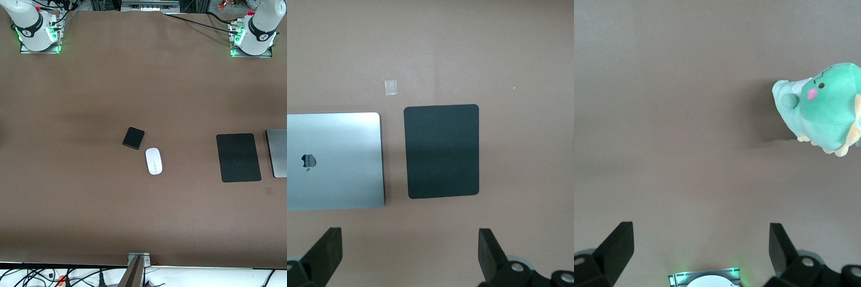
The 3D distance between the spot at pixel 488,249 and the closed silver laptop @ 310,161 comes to 0.461 meters.
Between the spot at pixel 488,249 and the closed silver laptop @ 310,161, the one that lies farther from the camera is the closed silver laptop @ 310,161.
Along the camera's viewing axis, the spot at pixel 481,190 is 0.539 meters out.
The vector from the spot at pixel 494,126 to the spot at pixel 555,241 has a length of 0.336 meters.
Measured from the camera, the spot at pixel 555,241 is 0.578 meters away.
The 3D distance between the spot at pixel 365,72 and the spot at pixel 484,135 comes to 0.287 meters.
